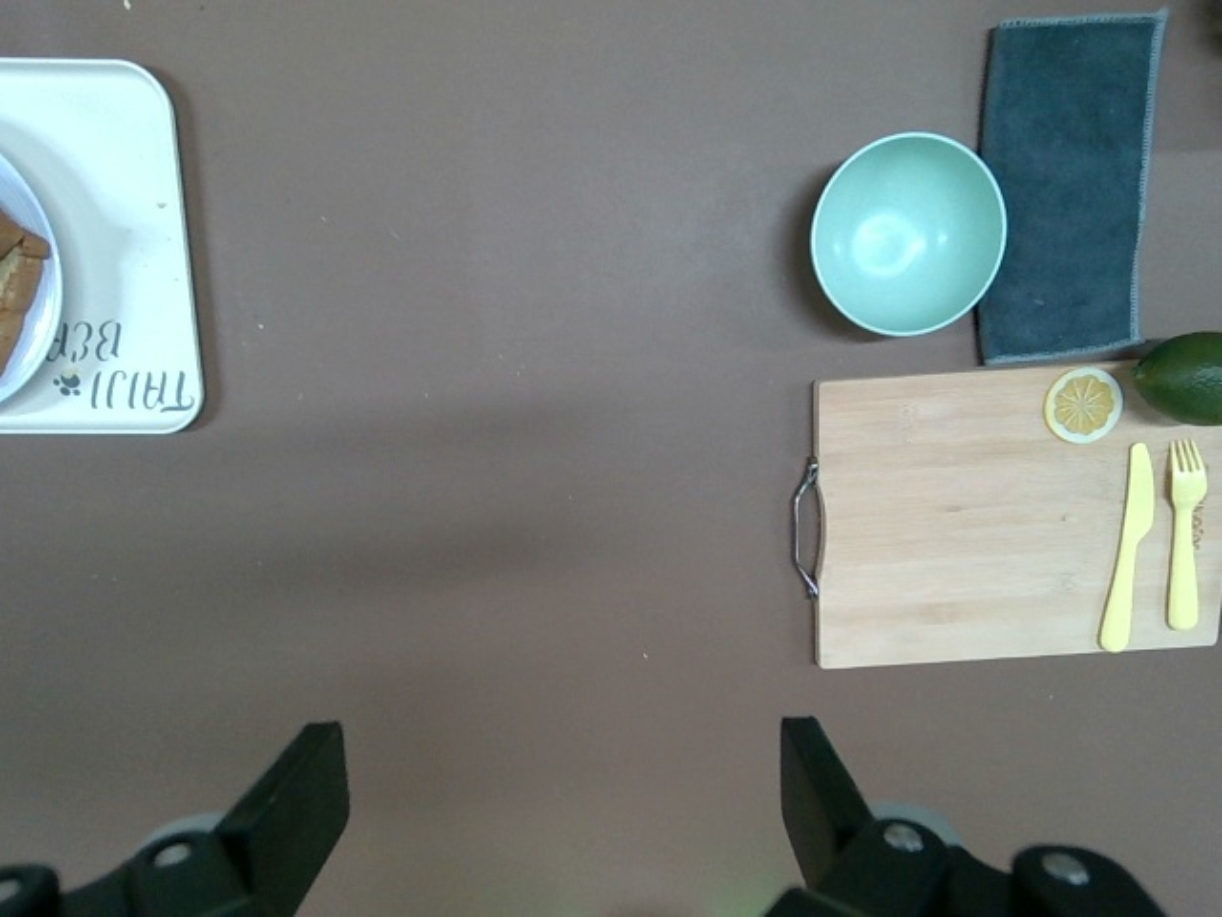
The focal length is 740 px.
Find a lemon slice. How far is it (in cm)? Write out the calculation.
Location: (1083, 402)
Endpoints: (1055, 433), (1112, 376)
Apparent size = √((1112 − 1055)² + (433 − 376)²) = 81 px
Actual size ≈ 5.8 cm
Distance = focal length × actual size / apparent size = 740 × 5.8 / 81 = 53.0 cm
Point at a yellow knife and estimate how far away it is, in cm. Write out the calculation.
Location: (1138, 501)
Endpoints: (1113, 651), (1147, 451)
Apparent size = √((1147 − 1113)² + (651 − 451)²) = 203 px
Actual size ≈ 16.4 cm
Distance = focal length × actual size / apparent size = 740 × 16.4 / 203 = 59.8 cm
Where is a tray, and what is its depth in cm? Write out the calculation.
Location: (86, 125)
Endpoints: (102, 60), (102, 432)
Apparent size = 432 − 60 = 372 px
Actual size ≈ 27.0 cm
Distance = focal length × actual size / apparent size = 740 × 27.0 / 372 = 53.7 cm
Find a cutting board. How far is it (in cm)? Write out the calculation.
Location: (969, 539)
Endpoints: (1009, 369), (1026, 655)
Apparent size = √((1026 − 1009)² + (655 − 369)²) = 287 px
Actual size ≈ 23.4 cm
Distance = focal length × actual size / apparent size = 740 × 23.4 / 287 = 60.3 cm
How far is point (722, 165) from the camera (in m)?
0.54
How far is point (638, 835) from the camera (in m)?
0.64
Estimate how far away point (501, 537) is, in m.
0.59
